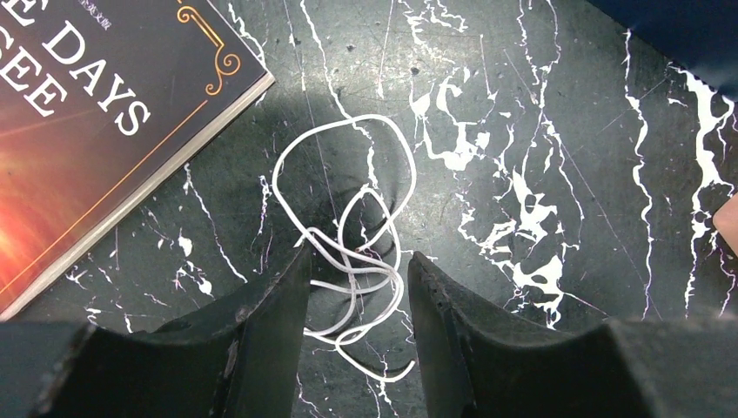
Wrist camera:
What's the along-axis gap between the gripper tips and the book at pixel [131, 74]? Roughly is fine.
=> 5 cm in the pointing direction.
How far left or right of the fingertips is the book at pixel [131, 74]? Roughly is fine.
=> Should be 8 cm to the left.
